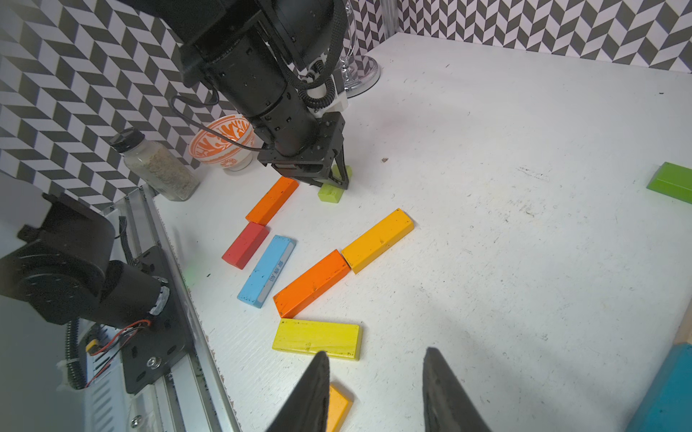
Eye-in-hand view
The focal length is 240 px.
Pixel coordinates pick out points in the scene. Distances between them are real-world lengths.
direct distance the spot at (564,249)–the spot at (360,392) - 0.231 m
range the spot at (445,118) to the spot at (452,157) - 0.091 m
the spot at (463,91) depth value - 0.429 m
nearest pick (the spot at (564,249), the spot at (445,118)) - the spot at (564,249)
